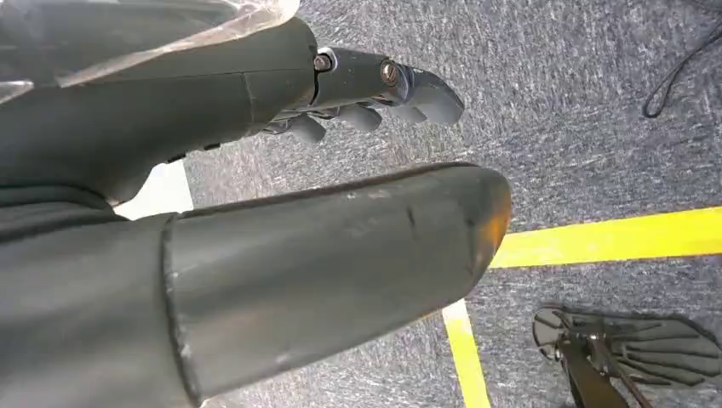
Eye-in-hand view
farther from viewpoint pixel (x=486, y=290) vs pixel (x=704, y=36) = Pixel (x=486, y=290)
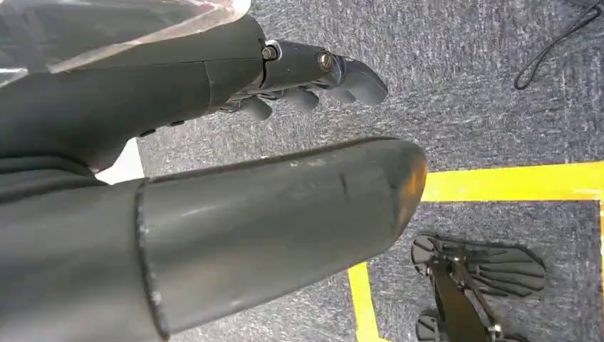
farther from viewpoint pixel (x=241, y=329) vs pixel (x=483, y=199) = Pixel (x=241, y=329)
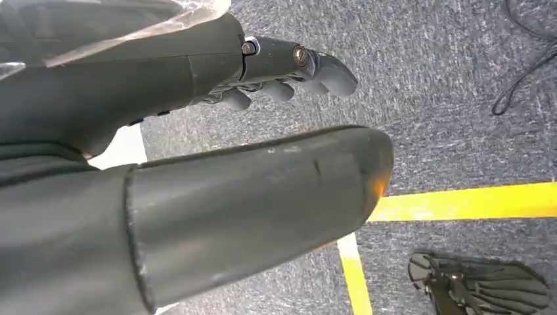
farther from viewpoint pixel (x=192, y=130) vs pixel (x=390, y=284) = Pixel (x=192, y=130)
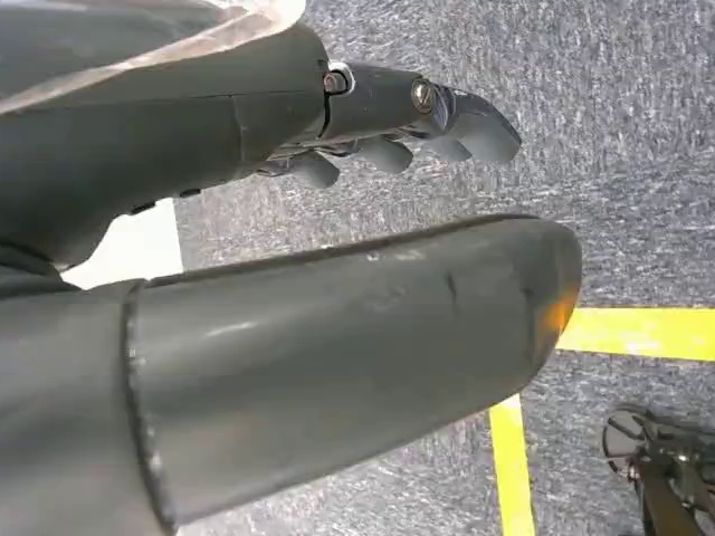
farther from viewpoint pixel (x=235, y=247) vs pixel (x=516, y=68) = Pixel (x=235, y=247)
